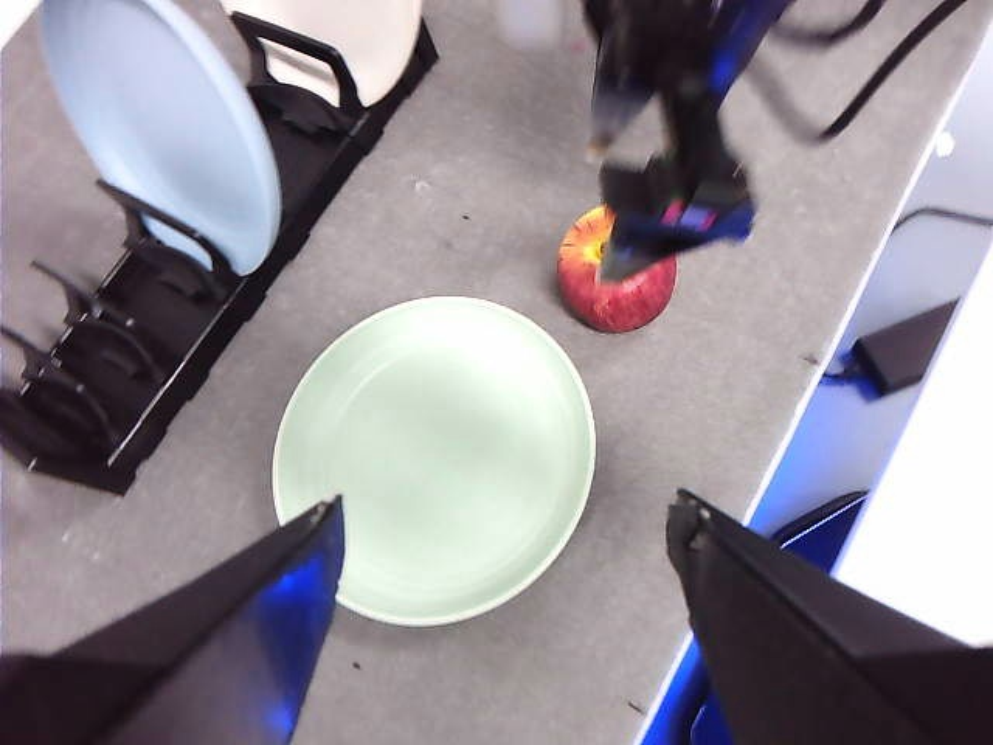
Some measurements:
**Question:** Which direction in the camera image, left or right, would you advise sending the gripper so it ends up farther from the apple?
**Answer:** left

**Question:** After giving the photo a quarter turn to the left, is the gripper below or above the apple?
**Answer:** below

